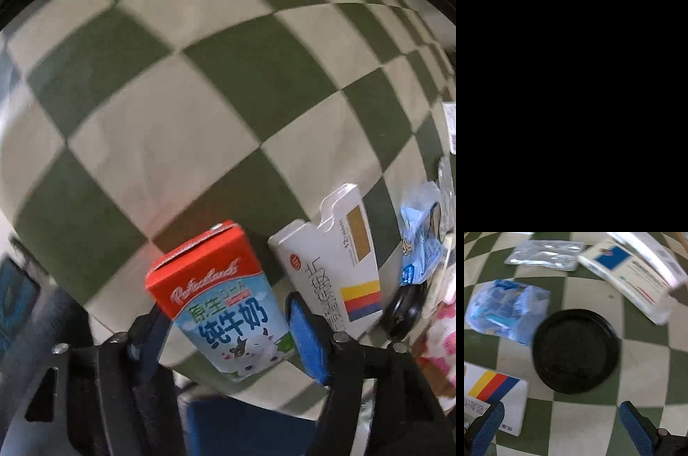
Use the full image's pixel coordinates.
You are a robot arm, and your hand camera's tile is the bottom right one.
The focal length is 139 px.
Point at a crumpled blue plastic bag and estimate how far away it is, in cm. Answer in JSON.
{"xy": [508, 308], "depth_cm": 16.7}
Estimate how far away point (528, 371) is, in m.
0.18
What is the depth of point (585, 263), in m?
0.18
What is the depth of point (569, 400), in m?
0.18
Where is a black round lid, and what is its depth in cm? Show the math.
Pixel: (576, 350)
Endpoints: (532, 357), (620, 344)
Span in the image = √((620 − 532)² + (357 − 344)²) = 89 px
Actual span ≈ 11.5 cm
Depth = focal length × actual span ÷ span in the image = 139 × 11.5 ÷ 89 = 18.0 cm
